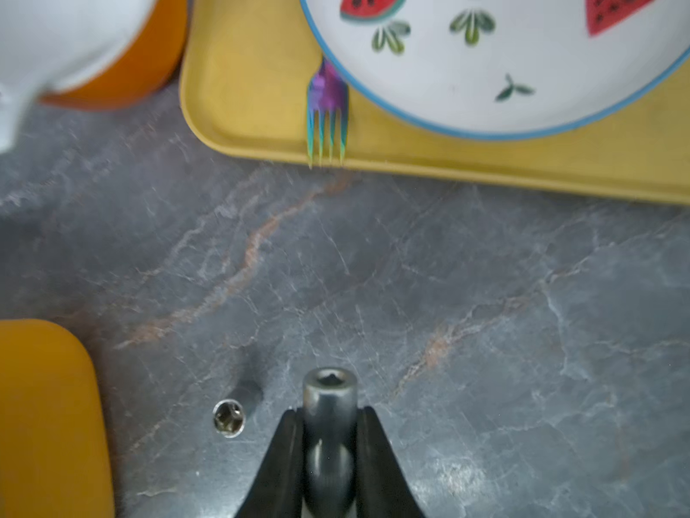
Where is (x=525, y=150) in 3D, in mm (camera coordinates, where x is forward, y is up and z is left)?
(155, 52, -93)

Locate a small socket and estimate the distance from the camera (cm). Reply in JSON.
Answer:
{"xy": [229, 418], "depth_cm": 13.7}

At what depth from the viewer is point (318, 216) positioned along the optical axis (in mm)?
164

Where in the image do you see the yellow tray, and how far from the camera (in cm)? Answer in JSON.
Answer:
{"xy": [262, 148], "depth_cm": 16.1}

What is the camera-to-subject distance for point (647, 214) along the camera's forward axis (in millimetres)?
156

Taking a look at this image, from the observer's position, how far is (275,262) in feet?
0.54

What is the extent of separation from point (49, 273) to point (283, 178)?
0.16 meters

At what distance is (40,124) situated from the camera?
177 millimetres

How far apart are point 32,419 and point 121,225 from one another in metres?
0.10

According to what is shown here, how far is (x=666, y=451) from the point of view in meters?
0.15

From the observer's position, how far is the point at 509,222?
0.522 ft

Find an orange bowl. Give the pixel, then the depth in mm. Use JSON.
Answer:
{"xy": [138, 67], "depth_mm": 131}

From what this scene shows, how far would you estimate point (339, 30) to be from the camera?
6.08 inches

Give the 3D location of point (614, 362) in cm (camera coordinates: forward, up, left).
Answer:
(15.2, -4.8, -13.3)

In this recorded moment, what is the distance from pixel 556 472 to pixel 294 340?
0.476ft

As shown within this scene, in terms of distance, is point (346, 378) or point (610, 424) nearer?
point (346, 378)

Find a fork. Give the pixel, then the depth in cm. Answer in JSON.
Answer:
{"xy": [327, 93], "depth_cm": 16.3}

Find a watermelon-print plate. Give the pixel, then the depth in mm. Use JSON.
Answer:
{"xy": [505, 67], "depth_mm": 153}

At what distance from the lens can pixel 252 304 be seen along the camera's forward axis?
163mm

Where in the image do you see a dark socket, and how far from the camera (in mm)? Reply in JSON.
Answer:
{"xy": [330, 394], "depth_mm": 83}

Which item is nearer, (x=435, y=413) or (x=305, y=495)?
(x=305, y=495)

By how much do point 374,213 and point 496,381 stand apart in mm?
104

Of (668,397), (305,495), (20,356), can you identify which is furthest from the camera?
(668,397)
